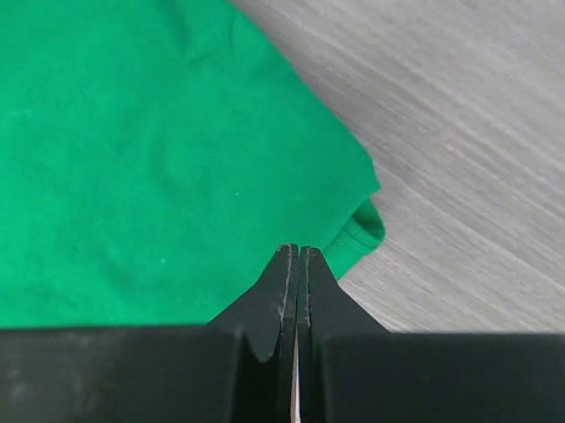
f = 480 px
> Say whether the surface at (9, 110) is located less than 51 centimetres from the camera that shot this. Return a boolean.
true
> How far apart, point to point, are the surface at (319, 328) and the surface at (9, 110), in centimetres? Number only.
21.8
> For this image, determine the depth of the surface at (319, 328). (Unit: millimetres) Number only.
82
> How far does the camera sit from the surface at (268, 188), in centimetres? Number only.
24.0
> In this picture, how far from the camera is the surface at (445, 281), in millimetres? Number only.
274
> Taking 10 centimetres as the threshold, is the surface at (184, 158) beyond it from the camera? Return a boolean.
true
